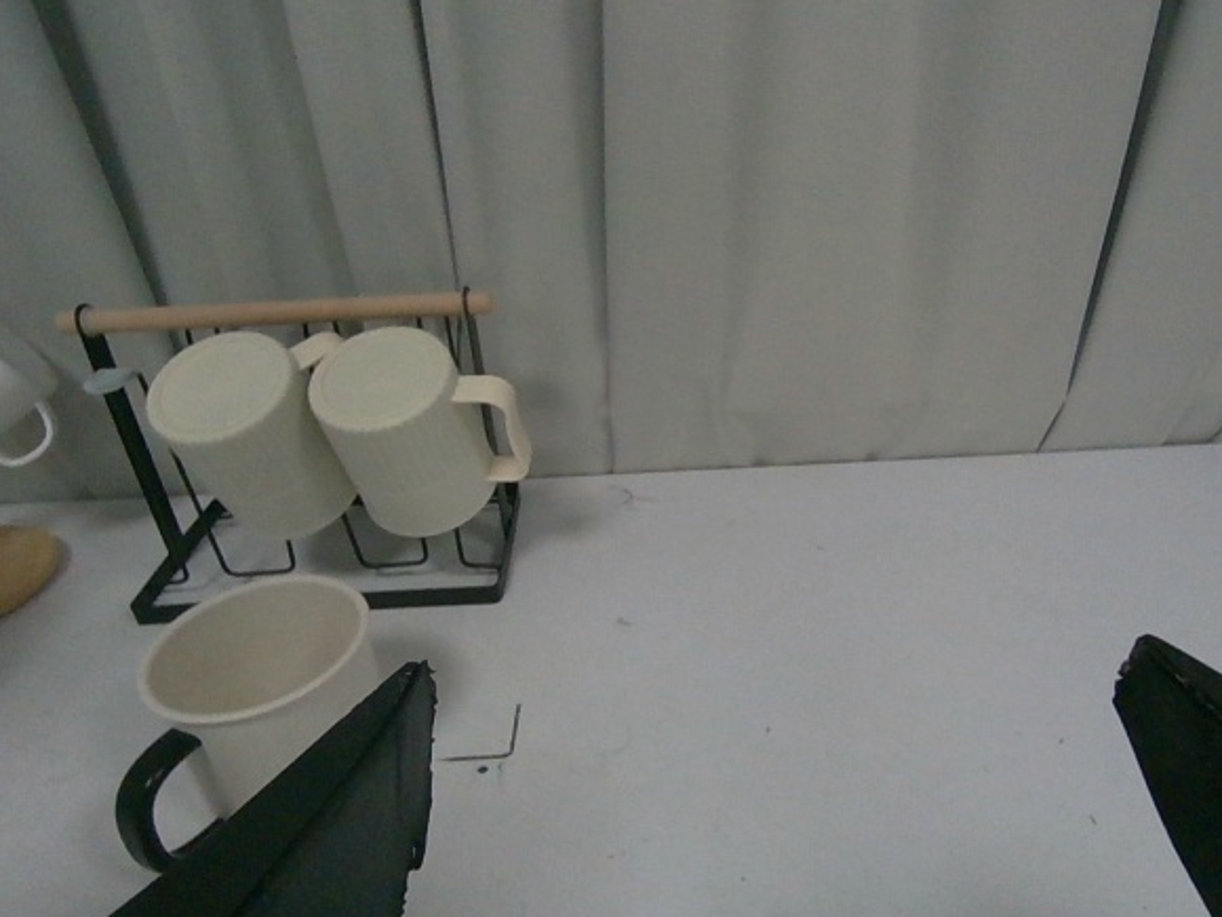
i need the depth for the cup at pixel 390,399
42.2 cm
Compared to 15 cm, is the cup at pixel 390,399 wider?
no
